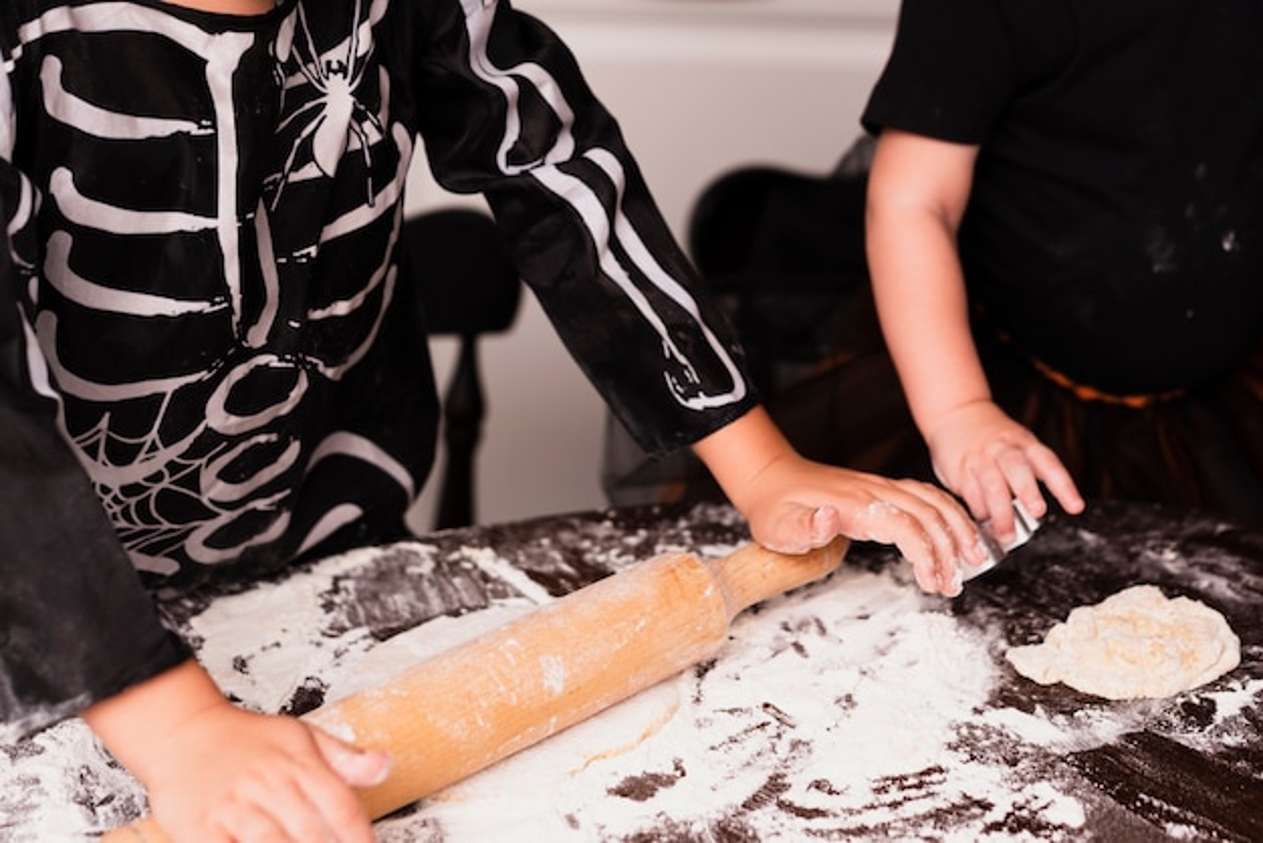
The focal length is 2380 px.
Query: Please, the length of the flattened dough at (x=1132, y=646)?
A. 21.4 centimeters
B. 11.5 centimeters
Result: B
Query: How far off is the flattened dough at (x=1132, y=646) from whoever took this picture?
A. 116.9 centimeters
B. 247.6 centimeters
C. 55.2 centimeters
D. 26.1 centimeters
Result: A
